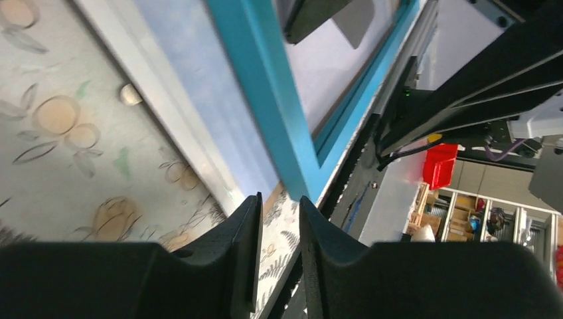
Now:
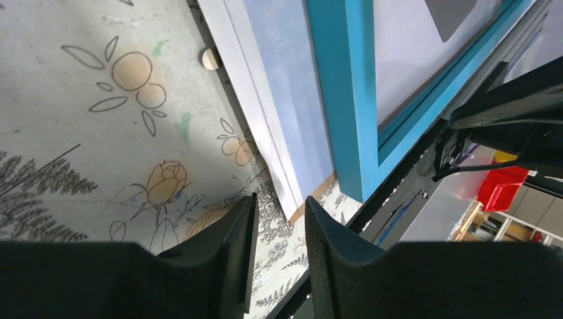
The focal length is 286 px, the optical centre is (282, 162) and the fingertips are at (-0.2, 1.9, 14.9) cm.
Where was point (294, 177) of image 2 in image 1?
[241, 194]
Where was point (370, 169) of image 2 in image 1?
[313, 172]
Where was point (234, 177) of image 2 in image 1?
[185, 202]
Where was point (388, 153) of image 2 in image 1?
[326, 154]
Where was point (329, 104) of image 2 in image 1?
[260, 119]
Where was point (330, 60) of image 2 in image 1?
[250, 79]
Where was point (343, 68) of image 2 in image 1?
[264, 83]
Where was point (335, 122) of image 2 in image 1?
[270, 135]
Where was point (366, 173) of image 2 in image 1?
[309, 176]
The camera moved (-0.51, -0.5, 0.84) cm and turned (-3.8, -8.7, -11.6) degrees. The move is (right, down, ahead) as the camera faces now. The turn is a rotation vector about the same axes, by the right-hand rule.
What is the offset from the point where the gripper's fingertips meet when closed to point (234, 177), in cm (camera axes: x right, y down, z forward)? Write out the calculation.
Match in image 1: (185, 202)
Lens distortion: small
Corrected for the turn = (185, 202) rotated by (3.8, 8.7, 11.6) degrees = (228, 167)
Parallax in y = 167 − 177 = -10 px
Pixels from centre = 167 − 162 = 5 px
Depth = (focal length × move down − pixels from centre × move ahead) ÷ parallax = (286 × (-0.5) − 5 × 0.84) ÷ (-10) = (-143 − 4.2) ÷ (-10) = -147.2 ÷ (-10) = 14.7 cm
Right of the camera = (x − centre x) × depth ÷ focal length = (234 − 282) × 14.7 ÷ 286 = -2.5 cm
Down from the camera = (y − centre y) × depth ÷ focal length = (177 − 162) × 14.7 ÷ 286 = 0.8 cm
Offset = (right, down, depth) − fingertips = (-2.5, 0.8, 14.7) − (-0.2, 1.9, 14.9) = (-2.3, -1.1, -0.2) cm
Is that point where the fingertips would close? maybe
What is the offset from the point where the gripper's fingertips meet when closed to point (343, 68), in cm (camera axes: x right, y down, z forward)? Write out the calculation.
Match in image 1: (264, 83)
Lens distortion: small, but the shift is too small to rely on once the turn is undone
Depth by eye ≈ 13.1 cm
Right of the camera = (x − centre x) × depth ÷ focal length = (343 − 282) × 13.1 ÷ 286 = 2.8 cm
Down from the camera = (y − centre y) × depth ÷ focal length = (68 − 162) × 13.1 ÷ 286 = -4.3 cm
Offset = (right, down, depth) − fingertips = (2.8, -4.3, 13.1) − (-0.2, 1.9, 14.9) = (3.0, -6.2, -1.8) cm
Is that point where the fingertips would close? no
